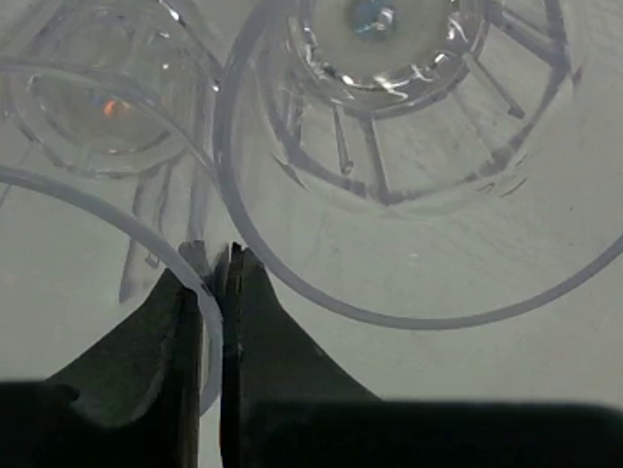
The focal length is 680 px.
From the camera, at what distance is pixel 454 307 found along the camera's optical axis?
25.5 centimetres

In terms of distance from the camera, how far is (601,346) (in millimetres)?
268

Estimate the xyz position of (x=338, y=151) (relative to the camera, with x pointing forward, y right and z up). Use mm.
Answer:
(220, 8, 27)

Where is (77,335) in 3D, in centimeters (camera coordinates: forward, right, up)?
(9.6, -3.3, -1.4)

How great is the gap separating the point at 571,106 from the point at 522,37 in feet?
0.094

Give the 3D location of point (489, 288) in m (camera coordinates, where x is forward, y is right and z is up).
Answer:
(0.252, 0.063, -0.019)

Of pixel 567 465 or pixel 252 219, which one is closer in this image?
pixel 567 465

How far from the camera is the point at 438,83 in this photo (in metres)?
0.210

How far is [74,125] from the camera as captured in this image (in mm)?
209

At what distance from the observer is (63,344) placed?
93 mm

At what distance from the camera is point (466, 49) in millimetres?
206

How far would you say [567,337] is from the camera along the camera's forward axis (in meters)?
0.265

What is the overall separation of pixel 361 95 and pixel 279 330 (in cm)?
12.6

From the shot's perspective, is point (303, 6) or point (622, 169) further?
point (622, 169)

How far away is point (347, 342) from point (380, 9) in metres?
0.124

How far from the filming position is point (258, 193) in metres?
0.227

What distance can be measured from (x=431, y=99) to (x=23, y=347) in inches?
6.94

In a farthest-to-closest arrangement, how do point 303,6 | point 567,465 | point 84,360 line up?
1. point 303,6
2. point 84,360
3. point 567,465

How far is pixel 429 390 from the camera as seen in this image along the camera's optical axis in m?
0.275

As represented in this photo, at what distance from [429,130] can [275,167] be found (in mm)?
50

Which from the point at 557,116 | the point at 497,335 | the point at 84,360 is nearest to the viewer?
the point at 84,360

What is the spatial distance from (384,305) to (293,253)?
4.0 cm
